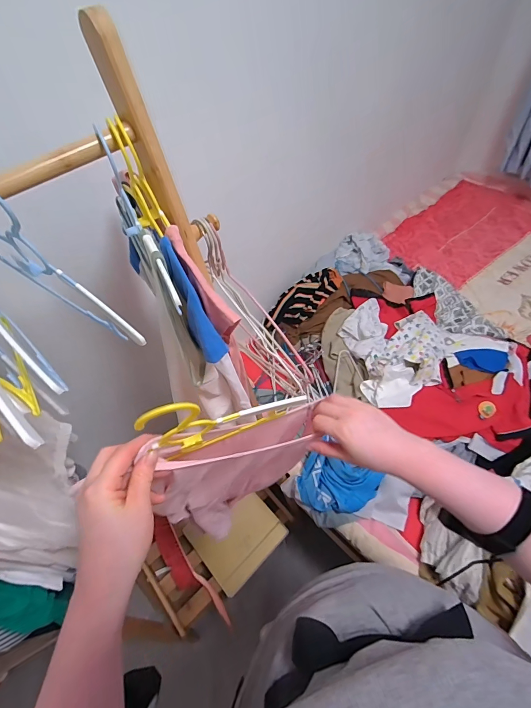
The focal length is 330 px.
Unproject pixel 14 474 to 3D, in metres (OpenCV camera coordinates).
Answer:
(-0.345, 0.165, 0.460)

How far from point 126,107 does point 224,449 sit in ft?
1.270

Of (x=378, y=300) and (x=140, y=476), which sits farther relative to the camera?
(x=378, y=300)

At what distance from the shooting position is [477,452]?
96.7cm

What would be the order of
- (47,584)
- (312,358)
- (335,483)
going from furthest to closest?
(312,358) → (335,483) → (47,584)

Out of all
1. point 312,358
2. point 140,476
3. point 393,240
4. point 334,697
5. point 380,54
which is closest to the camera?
point 334,697

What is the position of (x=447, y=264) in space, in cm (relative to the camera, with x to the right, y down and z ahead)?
(78.1, -38.4, 143.7)

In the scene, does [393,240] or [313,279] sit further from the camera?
[393,240]

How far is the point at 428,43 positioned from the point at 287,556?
2379mm

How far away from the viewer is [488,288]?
1.357 metres

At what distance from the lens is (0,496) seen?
0.398 m

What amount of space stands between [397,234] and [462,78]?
2.571ft

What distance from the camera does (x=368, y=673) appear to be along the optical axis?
0.240m

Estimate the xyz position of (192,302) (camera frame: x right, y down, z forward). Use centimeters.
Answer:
(-8.0, -5.6, 36.4)

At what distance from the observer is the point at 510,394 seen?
968mm

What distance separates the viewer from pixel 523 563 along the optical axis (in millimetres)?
344

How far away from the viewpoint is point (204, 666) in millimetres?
1166

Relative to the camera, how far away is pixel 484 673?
8.59 inches

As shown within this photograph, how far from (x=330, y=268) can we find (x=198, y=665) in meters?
1.491

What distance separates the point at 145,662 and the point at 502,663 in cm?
138.3

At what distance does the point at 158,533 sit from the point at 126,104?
1.297 m

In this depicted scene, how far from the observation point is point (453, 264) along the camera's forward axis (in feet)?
4.701

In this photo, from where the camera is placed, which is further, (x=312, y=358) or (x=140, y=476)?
(x=312, y=358)
